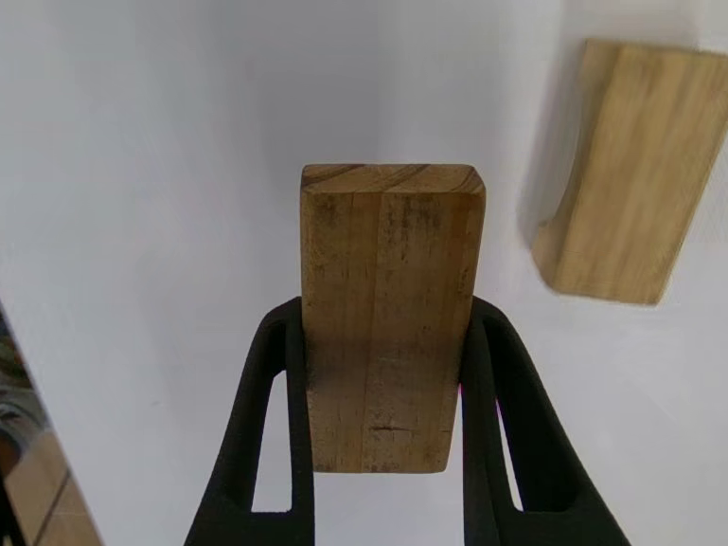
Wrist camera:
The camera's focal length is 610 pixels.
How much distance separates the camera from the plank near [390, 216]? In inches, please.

4.3 in

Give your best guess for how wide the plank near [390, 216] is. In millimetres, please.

32 mm

